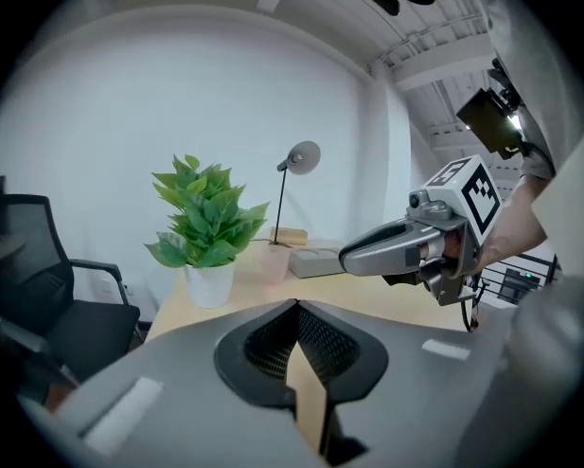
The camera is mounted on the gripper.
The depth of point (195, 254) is 8 inches.
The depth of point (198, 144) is 24 inches.
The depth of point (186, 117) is 22 inches.
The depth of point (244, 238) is 10 inches.
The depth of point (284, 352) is 3 inches.
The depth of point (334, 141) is 39 inches.
